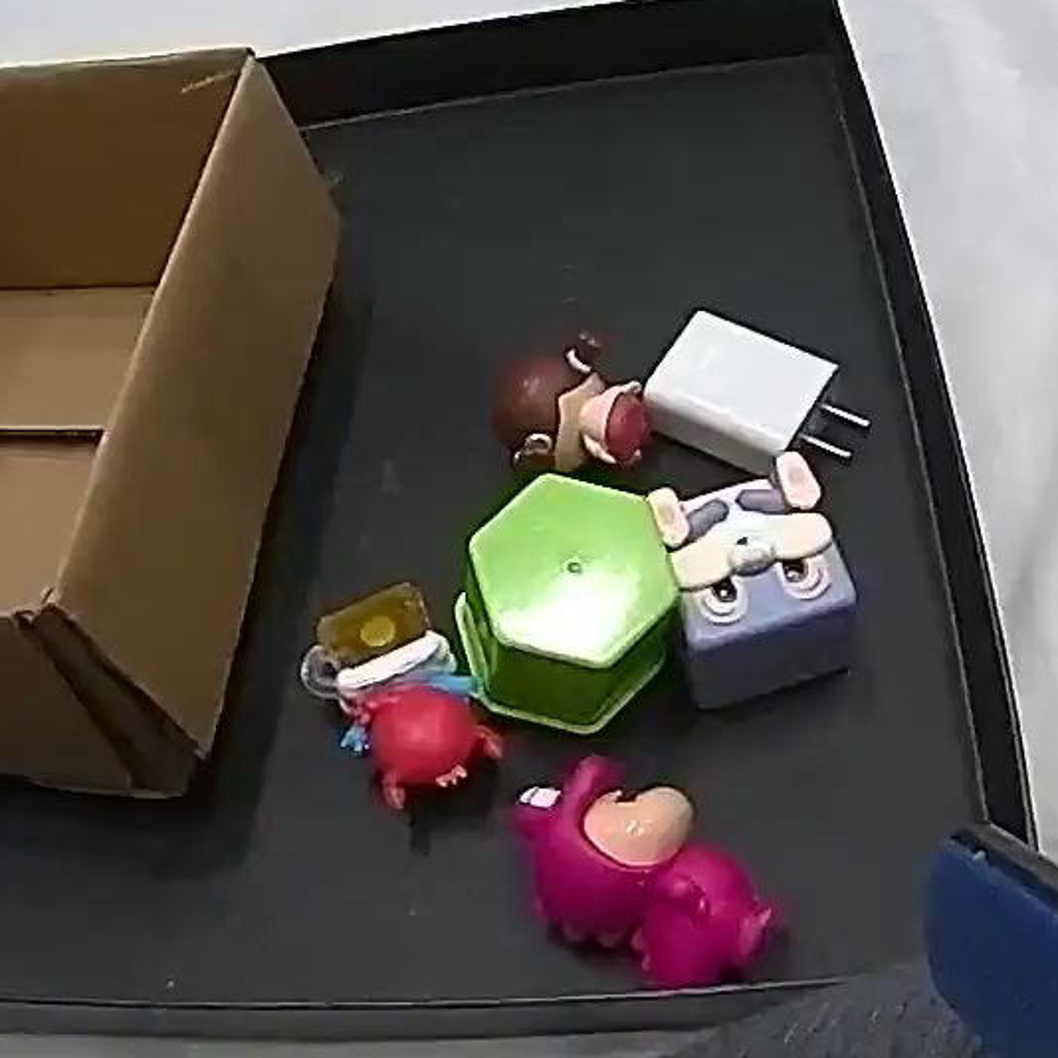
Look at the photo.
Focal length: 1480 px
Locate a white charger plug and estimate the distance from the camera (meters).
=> 738,383, 0.410 m
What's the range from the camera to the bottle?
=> I don't see a bottle.
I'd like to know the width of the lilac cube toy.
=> 0.041 m.
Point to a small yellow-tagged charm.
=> 377,636
